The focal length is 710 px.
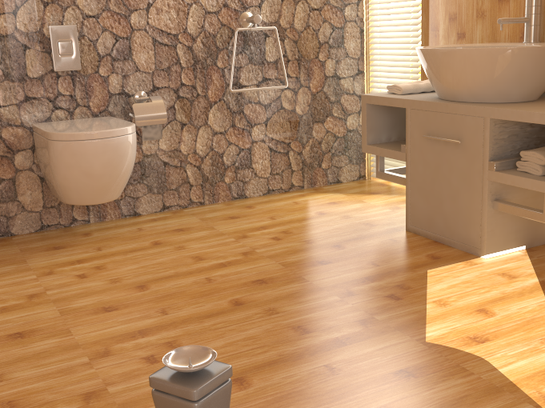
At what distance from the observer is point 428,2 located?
348 centimetres

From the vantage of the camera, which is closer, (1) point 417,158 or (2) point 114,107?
(1) point 417,158

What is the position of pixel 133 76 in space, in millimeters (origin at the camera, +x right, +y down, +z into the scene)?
(-661, -606, 3385)

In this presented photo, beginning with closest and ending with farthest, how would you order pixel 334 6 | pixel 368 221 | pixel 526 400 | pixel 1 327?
pixel 526 400, pixel 1 327, pixel 368 221, pixel 334 6

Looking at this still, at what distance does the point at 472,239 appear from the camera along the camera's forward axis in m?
2.72

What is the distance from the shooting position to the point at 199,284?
2.55m

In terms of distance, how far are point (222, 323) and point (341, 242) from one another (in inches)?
35.7

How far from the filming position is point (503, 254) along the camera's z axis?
2.71m

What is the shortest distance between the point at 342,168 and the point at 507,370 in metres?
2.32

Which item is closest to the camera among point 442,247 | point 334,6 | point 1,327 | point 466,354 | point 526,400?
point 526,400

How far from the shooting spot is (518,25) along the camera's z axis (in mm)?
3003

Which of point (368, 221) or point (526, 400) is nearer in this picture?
point (526, 400)

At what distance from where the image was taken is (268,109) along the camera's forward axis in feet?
12.3

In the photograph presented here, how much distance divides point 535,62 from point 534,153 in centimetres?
33

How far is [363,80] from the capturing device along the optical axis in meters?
3.99

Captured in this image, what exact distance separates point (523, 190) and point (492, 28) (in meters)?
0.85

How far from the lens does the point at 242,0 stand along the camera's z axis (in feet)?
11.7

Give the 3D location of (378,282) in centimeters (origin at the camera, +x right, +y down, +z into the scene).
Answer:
(37, 28, 248)

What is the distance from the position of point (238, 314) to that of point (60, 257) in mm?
1041

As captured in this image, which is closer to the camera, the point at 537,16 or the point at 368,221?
the point at 537,16

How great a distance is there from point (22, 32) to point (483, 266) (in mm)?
2176

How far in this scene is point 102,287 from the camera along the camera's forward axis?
2560 mm

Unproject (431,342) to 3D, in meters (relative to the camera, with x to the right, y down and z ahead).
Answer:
(0.45, 0.39, 2.00)
